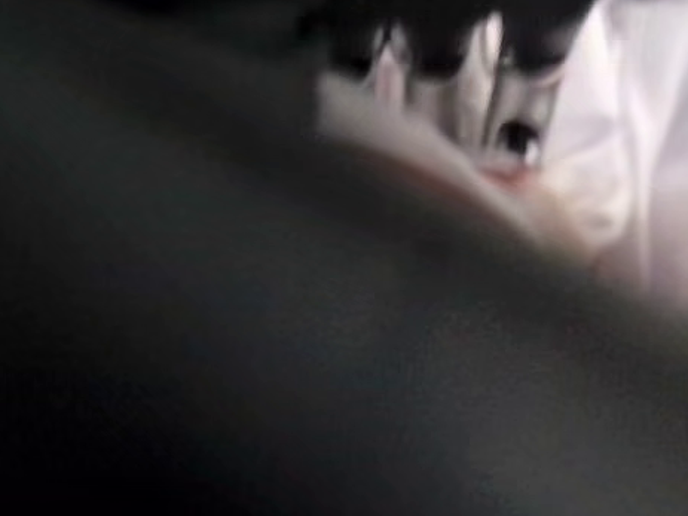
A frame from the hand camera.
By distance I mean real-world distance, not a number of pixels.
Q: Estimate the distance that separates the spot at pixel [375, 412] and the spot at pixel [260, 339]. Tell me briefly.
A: ~2.0 cm
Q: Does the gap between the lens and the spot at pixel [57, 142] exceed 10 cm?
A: no
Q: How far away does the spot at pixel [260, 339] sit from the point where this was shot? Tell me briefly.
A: The depth is 7.1 cm.
